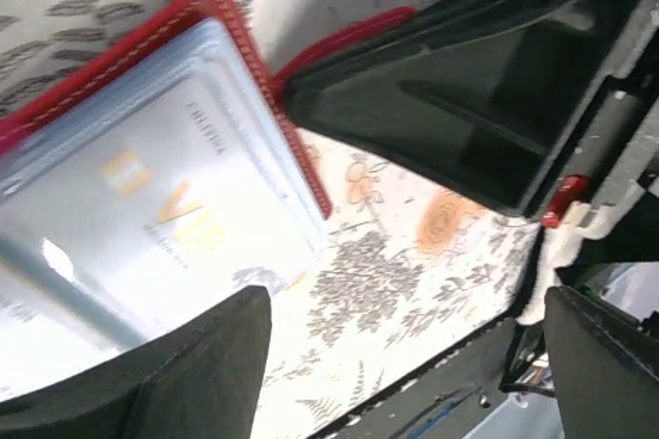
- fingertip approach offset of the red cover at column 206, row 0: 6.0 cm
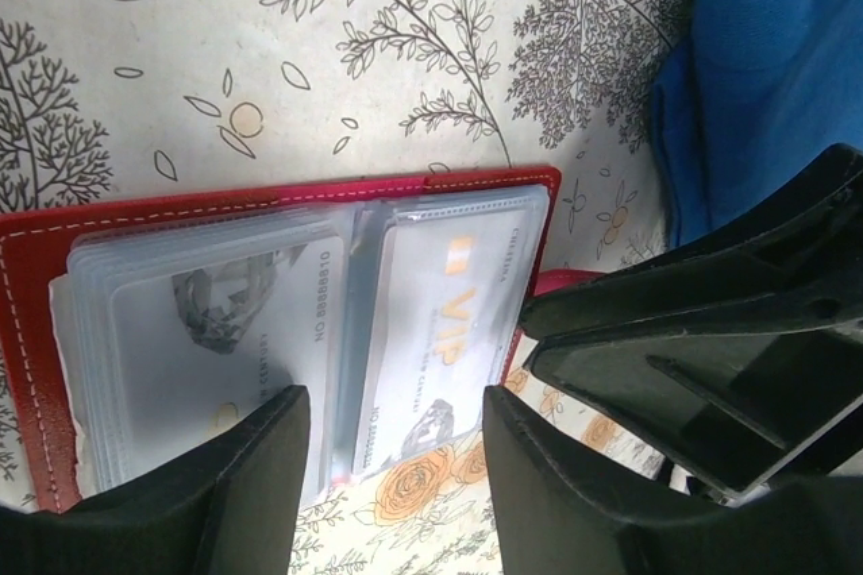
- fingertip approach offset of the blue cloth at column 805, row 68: 11.4 cm
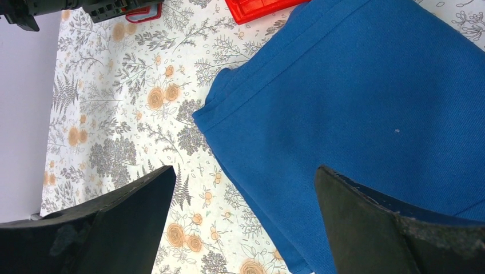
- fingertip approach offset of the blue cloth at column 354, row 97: 11.4 cm
